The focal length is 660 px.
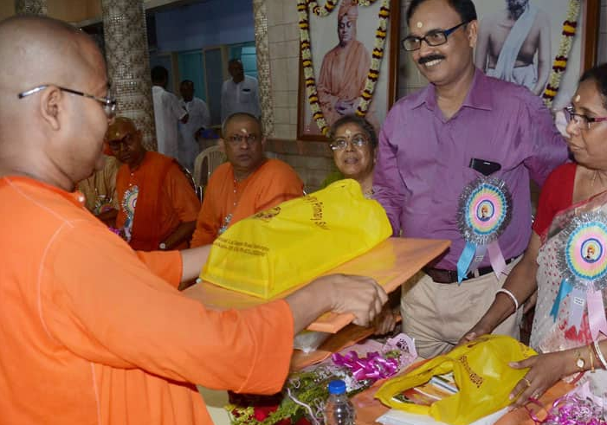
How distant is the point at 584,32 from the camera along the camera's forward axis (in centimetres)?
402

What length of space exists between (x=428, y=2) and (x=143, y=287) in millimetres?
1913

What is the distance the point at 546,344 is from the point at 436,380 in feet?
1.54

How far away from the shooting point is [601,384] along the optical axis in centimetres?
198

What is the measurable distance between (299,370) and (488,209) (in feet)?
3.31

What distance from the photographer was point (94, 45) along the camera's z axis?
139 cm

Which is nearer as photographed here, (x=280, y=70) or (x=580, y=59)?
(x=580, y=59)

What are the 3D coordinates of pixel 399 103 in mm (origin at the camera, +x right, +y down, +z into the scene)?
(423, -481, 2875)

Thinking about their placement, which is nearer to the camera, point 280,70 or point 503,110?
point 503,110

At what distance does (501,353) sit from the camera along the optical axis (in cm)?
190

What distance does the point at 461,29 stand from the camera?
260cm

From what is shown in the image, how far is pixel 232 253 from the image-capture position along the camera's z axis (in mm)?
1696

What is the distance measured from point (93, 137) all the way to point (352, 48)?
4.55 meters

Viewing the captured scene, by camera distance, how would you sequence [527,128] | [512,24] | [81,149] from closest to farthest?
[81,149]
[527,128]
[512,24]

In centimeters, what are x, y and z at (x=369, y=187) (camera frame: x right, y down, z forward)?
(34, -13, 341)

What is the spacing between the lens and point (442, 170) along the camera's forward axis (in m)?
2.71

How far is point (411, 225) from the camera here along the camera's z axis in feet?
9.14

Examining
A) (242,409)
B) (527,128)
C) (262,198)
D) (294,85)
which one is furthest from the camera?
(294,85)

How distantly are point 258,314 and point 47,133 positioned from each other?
1.82 feet

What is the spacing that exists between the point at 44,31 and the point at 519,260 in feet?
6.49

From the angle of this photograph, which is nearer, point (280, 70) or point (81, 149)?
point (81, 149)

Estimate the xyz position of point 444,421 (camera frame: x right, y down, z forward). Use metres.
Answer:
(0.38, 0.56, 1.76)

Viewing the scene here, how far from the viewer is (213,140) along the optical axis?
402 inches
